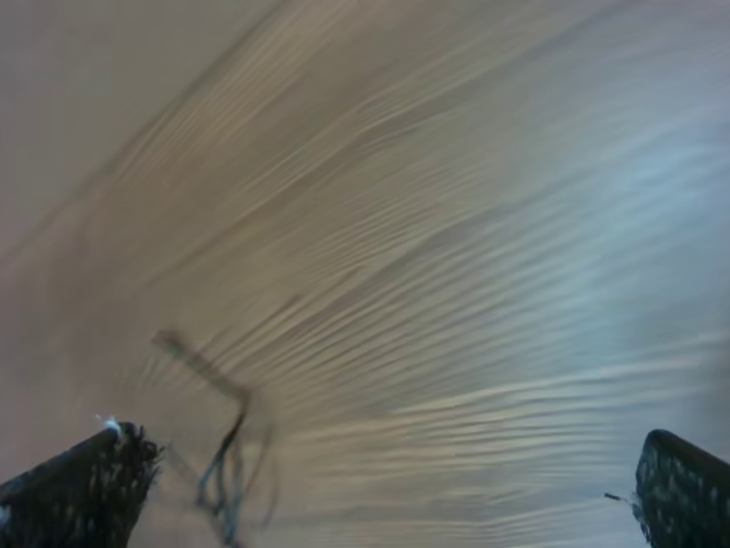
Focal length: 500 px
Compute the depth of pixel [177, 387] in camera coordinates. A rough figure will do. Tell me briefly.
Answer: Looks like 22in.
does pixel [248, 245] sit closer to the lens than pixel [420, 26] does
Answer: No
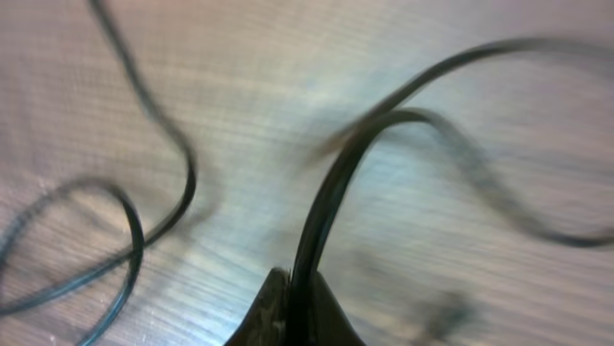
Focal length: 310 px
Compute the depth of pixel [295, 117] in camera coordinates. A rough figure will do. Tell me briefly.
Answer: Looks like 7in.
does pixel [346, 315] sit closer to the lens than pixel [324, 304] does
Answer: No
